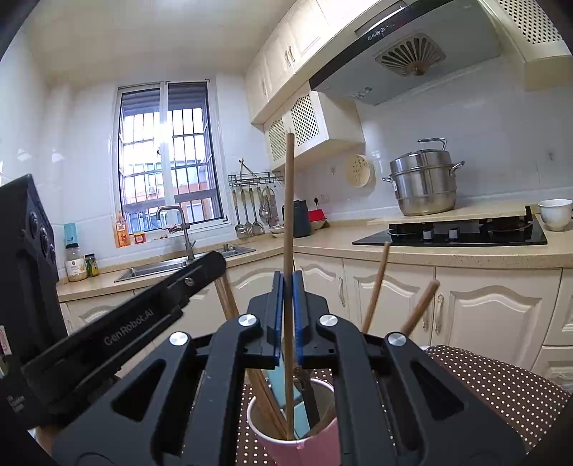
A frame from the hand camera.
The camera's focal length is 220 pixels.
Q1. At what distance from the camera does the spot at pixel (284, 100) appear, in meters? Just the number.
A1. 1.409

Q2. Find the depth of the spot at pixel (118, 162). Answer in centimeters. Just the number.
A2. 130.0

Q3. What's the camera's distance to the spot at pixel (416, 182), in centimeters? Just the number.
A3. 72.2

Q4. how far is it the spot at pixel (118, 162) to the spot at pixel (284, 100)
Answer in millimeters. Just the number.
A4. 1351

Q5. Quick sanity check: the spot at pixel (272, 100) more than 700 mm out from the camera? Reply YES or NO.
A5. YES

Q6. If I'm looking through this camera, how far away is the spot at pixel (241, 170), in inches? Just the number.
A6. 65.9

